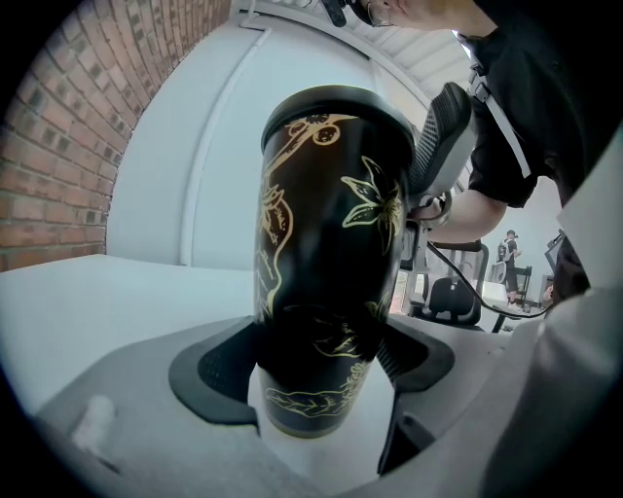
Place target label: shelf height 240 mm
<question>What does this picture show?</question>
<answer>A wide-angle close view of a black cup with gold plant designs at a gripper's jaws, with a person in dark clothing beside it.</answer>
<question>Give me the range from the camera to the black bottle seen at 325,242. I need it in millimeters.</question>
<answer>66 mm</answer>
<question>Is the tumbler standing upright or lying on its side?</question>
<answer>Standing upright</answer>
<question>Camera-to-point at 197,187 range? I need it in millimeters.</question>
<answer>428 mm</answer>
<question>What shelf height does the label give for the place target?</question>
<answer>The label gives a shelf height of 240 mm.</answer>
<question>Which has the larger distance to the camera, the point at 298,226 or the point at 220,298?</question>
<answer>the point at 220,298</answer>
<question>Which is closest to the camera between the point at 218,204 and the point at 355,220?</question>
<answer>the point at 355,220</answer>
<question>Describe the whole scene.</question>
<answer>A black tumbler with gold flower and leaf line drawings stands between the dark jaws of a gripper, in front of a white wall and a brick wall. A person in a dark short-sleeved top is at the right, with only part of their face in view. Farther back on the right there is a dark chair and another person standing in the bright room.</answer>
